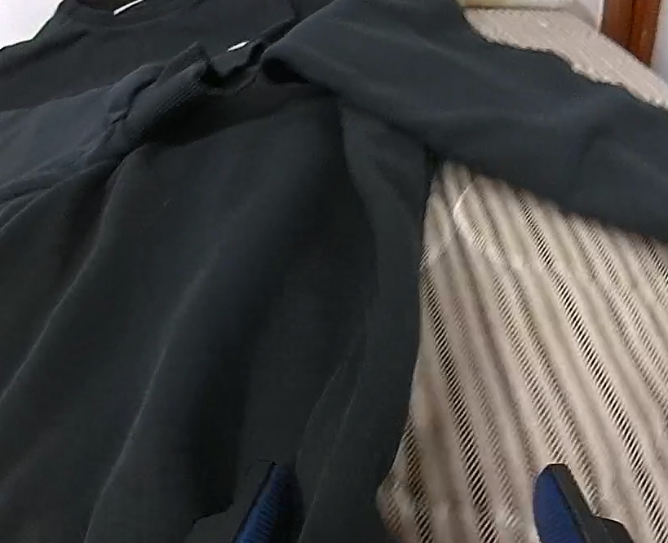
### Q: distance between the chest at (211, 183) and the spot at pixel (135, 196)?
3.8 centimetres

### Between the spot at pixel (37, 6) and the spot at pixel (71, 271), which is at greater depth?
The spot at pixel (37, 6)

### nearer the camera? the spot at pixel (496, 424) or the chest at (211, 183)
The spot at pixel (496, 424)

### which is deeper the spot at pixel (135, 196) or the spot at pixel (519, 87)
The spot at pixel (519, 87)

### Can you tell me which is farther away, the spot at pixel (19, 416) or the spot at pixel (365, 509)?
The spot at pixel (19, 416)

